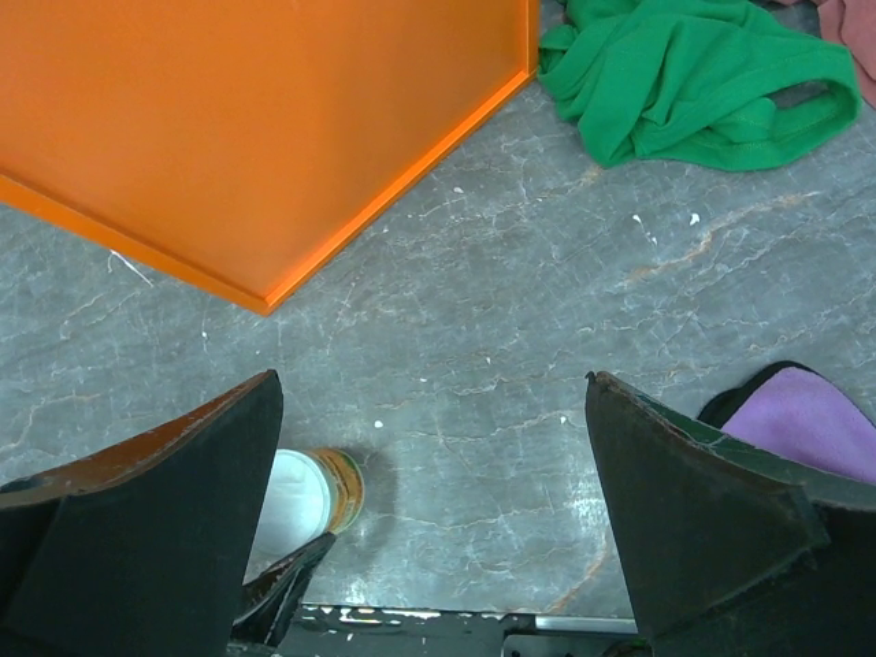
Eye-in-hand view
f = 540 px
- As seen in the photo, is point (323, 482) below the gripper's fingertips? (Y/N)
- Y
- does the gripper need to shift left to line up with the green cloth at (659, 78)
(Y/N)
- N
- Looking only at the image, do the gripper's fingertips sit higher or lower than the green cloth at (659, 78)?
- lower
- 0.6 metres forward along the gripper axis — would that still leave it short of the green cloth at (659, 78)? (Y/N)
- N
